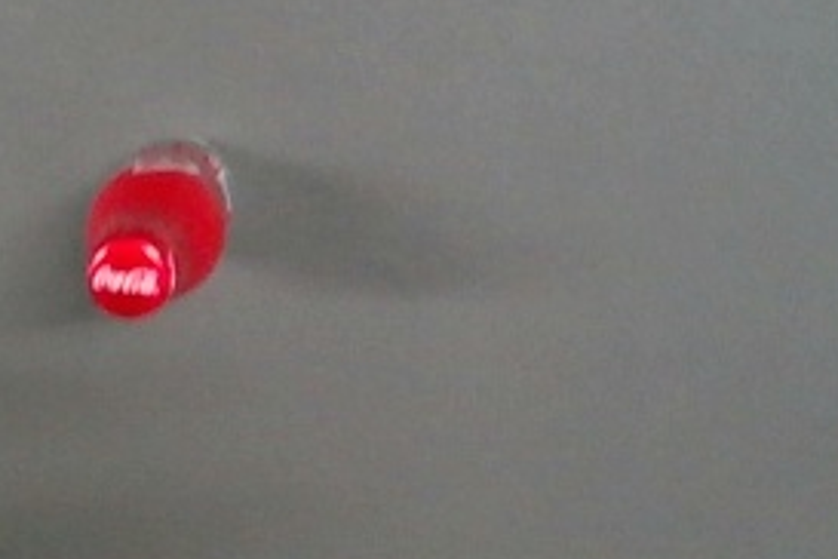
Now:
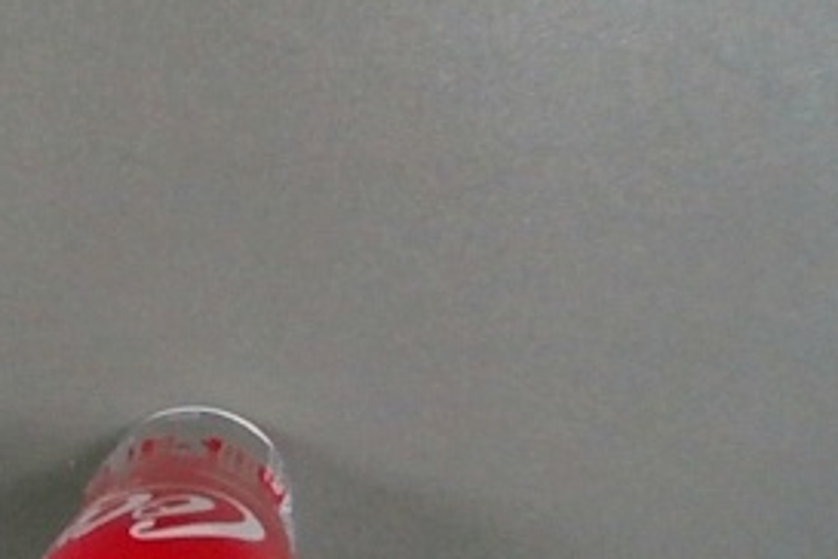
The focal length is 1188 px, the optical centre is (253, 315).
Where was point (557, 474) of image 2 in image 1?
[379, 148]
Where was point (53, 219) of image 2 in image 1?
[71, 41]
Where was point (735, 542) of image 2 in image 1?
[488, 174]
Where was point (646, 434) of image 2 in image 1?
[428, 118]
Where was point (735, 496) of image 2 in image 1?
[484, 147]
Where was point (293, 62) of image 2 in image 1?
out of view
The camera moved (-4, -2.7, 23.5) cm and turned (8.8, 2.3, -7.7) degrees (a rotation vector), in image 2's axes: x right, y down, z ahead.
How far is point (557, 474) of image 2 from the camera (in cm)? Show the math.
In image 1: (379, 148)
Lens distortion: small
With the camera's turn undone = (379, 148) rotated by (-8.8, -2.3, 7.7) degrees = (339, 346)
Disparity in x = 339 − 557 = -218 px
Pixels from centre = 339 − 253 = 86 px
Depth = (focal length × move right − pixels from centre × move ahead) ÷ disparity = (1188 × (-4) − 86 × 23.5) ÷ (-218) = (-4752 − 2021) ÷ (-218) = -6773 ÷ (-218) = 31.1 cm
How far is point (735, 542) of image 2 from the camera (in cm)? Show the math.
In image 1: (488, 174)
Lens distortion: small
With the camera's turn undone = (488, 174) rotated by (-8.8, -2.3, 7.7) degrees = (442, 386)
Disparity in x = 442 − 735 = -293 px
Pixels from centre = 442 − 253 = 189 px
Depth = (focal length × move right − pixels from centre × move ahead) ÷ disparity = (1188 × (-4) − 189 × 23.5) ÷ (-293) = (-4752 − 4441.5) ÷ (-293) = -9193.5 ÷ (-293) = 31.4 cm
